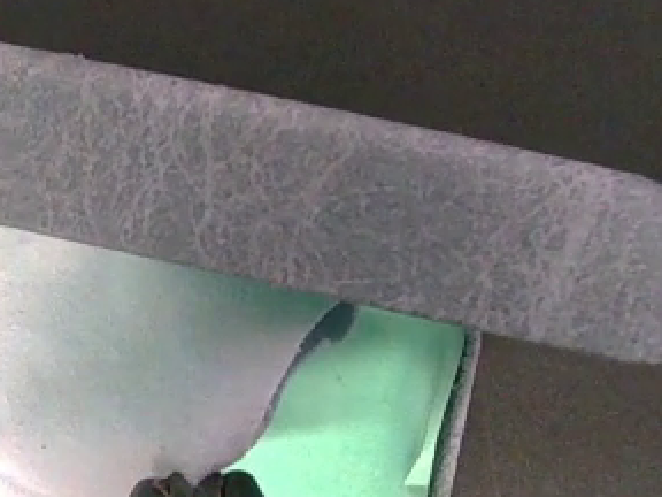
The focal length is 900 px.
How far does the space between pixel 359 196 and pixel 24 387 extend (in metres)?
0.050

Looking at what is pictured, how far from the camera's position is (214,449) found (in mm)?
98

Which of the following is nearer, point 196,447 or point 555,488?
point 196,447

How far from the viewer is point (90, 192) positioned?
0.079 metres

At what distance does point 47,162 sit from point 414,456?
0.298ft

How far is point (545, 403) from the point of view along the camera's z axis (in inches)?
6.55

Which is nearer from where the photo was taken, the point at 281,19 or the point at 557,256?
the point at 557,256

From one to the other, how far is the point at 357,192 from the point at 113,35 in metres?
0.095

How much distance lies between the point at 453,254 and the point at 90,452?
4.9 centimetres

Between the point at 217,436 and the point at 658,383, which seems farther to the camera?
the point at 658,383

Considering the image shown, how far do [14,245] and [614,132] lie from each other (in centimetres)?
10.9

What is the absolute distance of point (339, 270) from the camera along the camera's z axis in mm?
82

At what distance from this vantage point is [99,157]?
3.11 inches

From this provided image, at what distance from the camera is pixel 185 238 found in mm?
80

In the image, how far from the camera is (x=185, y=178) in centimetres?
8.0

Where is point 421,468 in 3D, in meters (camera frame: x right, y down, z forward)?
(0.014, 0.035, 0.150)

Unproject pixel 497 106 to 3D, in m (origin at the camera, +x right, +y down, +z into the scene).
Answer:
(0.029, -0.025, 0.166)

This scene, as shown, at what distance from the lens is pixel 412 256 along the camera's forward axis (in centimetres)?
8.2

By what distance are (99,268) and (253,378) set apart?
0.022 meters

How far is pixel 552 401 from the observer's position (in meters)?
0.167

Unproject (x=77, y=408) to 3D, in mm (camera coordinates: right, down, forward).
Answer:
(-30, 19, 103)
